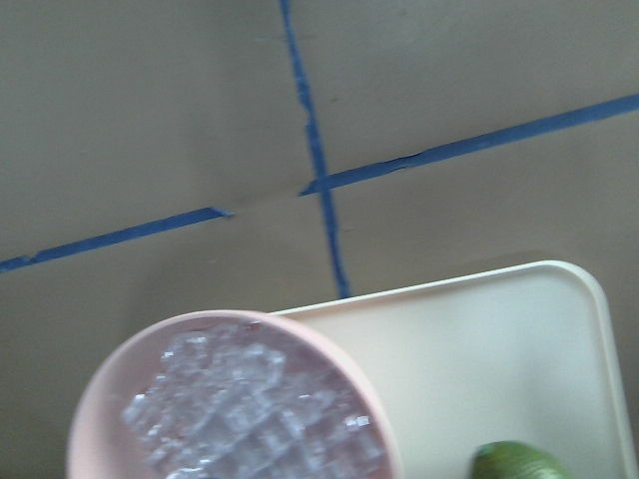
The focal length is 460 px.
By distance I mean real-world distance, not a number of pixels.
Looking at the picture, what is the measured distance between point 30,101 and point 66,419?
11.05 inches

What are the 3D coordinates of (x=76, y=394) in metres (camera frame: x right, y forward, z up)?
(-0.213, 0.402, -0.137)

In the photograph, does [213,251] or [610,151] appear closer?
[610,151]

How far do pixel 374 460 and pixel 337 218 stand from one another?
166mm

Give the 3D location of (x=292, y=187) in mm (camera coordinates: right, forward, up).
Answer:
(-22, 352, 39)

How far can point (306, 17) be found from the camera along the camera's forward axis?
1.130 feet

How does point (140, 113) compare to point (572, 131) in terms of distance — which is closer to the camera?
point (572, 131)

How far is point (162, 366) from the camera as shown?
0.311 meters

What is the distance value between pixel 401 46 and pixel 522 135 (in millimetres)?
105

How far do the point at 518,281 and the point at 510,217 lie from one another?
0.045 metres

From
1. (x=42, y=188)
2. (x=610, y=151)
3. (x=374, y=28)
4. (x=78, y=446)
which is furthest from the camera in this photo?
(x=42, y=188)

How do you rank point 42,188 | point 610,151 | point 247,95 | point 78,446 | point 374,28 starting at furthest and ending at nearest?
point 42,188
point 247,95
point 374,28
point 610,151
point 78,446

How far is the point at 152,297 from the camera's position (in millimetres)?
381

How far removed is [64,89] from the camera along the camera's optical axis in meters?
0.392

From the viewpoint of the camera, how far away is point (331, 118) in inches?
13.51

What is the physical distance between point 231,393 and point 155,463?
8.3 cm

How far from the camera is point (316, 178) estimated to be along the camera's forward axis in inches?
13.68

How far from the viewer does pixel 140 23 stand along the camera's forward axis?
0.375 metres

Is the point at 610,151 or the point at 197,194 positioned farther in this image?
the point at 197,194

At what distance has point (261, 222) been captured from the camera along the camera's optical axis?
14.11 inches

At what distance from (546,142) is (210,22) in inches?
10.45

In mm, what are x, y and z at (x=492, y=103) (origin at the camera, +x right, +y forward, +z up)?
(119, 318, 93)

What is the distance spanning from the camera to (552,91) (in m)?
0.310
